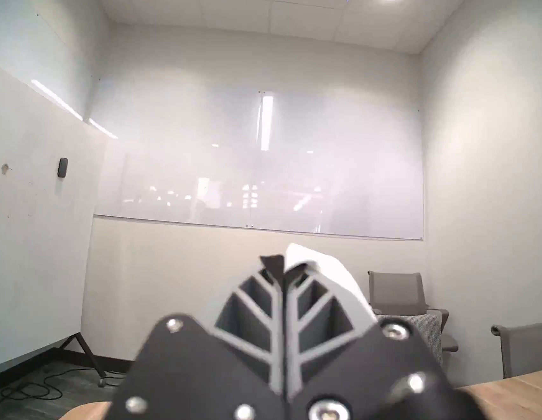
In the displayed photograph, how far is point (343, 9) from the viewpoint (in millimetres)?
2278

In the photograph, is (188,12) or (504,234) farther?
(188,12)

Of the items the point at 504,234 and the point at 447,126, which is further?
the point at 447,126

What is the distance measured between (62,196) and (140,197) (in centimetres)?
62.6

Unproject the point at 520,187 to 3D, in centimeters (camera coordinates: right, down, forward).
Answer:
(135.2, -10.4, 149.6)

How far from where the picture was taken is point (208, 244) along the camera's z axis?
95.34 inches

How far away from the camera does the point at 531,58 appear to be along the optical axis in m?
1.36

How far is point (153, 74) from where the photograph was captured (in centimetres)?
259.8

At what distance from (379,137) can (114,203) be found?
2272 millimetres

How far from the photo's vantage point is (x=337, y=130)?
2599 mm

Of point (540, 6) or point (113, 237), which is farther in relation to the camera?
point (113, 237)

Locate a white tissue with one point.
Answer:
(338, 277)

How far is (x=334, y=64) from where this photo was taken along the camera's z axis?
8.819 feet

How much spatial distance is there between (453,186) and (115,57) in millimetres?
3049

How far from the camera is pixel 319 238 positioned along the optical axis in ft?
8.09

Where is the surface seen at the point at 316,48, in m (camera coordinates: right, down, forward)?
(0.423, -1.490, 2.703)

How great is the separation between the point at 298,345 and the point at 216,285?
2415mm

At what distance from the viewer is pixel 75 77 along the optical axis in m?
2.27
